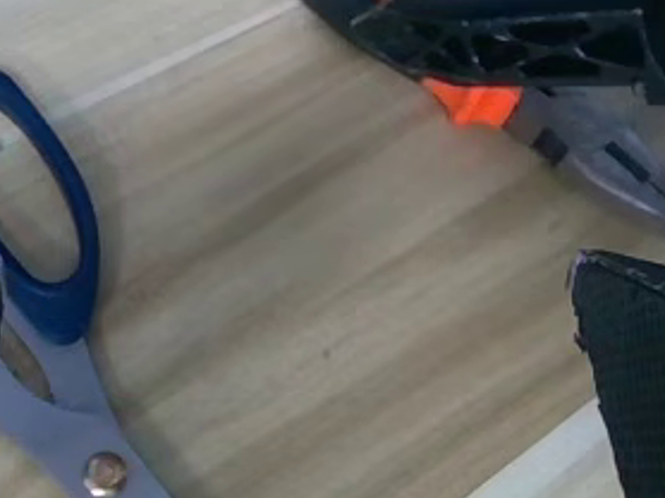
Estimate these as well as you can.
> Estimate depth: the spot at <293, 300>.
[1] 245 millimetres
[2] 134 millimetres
[1]
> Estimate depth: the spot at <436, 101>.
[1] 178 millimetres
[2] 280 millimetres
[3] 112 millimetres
[2]
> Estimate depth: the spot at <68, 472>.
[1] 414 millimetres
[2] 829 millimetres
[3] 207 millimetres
[3]
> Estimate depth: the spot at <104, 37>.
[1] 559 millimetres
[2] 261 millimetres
[2]
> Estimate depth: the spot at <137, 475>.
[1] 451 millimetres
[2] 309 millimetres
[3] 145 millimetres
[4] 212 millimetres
[4]
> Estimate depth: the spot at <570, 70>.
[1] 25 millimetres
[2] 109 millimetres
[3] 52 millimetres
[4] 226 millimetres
[4]
